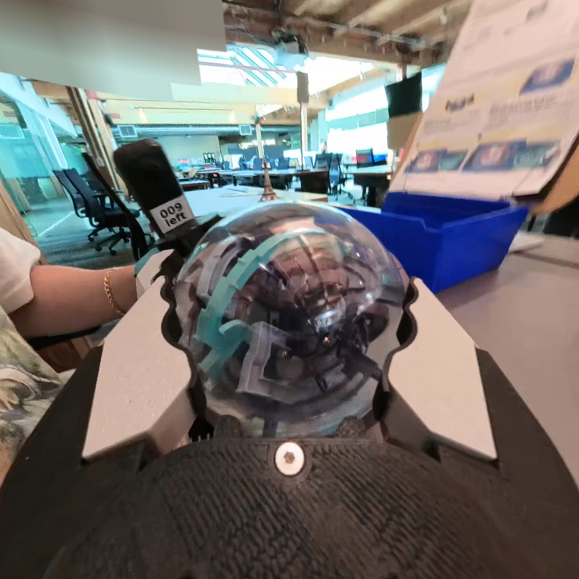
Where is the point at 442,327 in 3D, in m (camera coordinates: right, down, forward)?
(0.056, 0.014, 0.089)

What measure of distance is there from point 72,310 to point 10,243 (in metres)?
0.106

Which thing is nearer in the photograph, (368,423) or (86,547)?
(86,547)

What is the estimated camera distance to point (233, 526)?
0.041 m

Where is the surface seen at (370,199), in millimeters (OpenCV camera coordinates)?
(886, -982, 2658)

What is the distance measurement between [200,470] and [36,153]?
7.578 metres

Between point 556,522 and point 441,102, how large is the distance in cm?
73.1

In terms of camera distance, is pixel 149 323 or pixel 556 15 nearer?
pixel 149 323

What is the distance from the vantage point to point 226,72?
4.980 m

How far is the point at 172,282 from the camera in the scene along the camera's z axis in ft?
0.633

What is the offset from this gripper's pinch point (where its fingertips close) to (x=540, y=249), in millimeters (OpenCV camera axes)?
(491, -63, 323)

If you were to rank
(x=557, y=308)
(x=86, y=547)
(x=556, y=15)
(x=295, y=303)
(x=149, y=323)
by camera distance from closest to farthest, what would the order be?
(x=86, y=547) → (x=149, y=323) → (x=295, y=303) → (x=557, y=308) → (x=556, y=15)

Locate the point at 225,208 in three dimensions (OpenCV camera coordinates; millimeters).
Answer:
(-282, -356, 1065)

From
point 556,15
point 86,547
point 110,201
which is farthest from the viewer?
point 110,201

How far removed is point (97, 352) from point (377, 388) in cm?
8.9

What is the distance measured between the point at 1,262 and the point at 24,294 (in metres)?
0.044

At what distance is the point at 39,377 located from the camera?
7.44 inches

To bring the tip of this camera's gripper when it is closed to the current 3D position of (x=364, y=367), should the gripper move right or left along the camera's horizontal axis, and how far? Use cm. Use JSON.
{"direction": "right", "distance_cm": 3.9}

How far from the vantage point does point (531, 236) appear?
0.530 metres

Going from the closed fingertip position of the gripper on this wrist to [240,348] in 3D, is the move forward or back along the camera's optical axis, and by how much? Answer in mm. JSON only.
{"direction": "back", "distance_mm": 28}

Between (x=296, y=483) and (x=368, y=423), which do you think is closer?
(x=296, y=483)

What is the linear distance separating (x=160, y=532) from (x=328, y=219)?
0.138 metres

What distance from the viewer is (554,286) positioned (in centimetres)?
35.0

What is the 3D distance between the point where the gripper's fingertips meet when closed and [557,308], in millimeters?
366

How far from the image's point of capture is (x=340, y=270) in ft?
0.430

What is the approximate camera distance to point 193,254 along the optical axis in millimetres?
143

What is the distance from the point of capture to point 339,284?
0.129 metres
